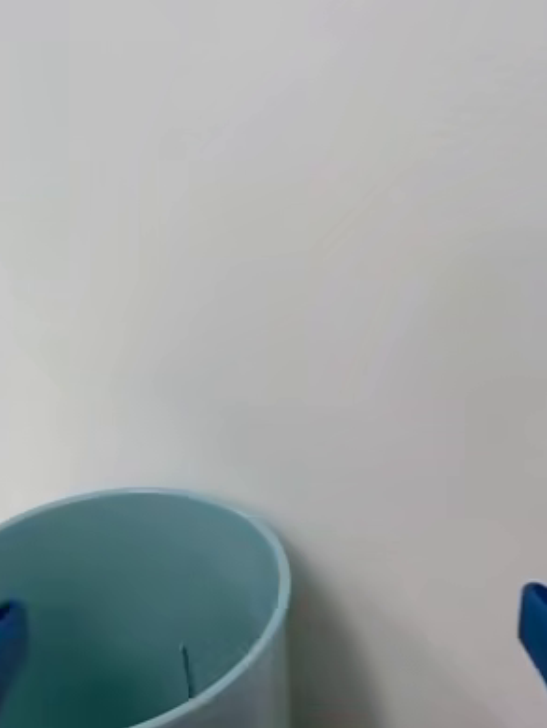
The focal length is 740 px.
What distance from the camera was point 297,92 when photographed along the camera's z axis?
0.267 metres

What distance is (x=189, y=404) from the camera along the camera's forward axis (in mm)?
370

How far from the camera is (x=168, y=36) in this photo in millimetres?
299

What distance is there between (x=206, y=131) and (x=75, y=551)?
0.746ft

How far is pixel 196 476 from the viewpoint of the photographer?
388 mm

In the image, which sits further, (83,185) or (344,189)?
(83,185)

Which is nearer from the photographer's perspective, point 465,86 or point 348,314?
point 465,86

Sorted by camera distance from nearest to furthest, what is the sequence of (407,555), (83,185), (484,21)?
(484,21), (407,555), (83,185)

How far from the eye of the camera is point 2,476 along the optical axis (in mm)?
563

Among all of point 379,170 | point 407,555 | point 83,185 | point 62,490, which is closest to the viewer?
point 379,170

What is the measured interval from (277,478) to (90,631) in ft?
0.511

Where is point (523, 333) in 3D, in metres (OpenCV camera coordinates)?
(0.080, -0.010, 0.235)

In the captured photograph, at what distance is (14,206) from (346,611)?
0.942 ft

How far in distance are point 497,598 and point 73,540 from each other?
222mm

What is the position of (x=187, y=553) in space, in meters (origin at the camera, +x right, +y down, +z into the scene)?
(-0.046, 0.101, 0.386)

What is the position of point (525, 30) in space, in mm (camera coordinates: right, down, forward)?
(70, -92, 207)

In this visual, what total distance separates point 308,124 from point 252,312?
0.085 metres

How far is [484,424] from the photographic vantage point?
0.257 metres

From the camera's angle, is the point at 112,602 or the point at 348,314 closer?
the point at 348,314

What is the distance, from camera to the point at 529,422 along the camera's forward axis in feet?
0.803

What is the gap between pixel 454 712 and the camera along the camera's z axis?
31.4 cm

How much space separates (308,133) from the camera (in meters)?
0.269

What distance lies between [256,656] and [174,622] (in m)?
0.145
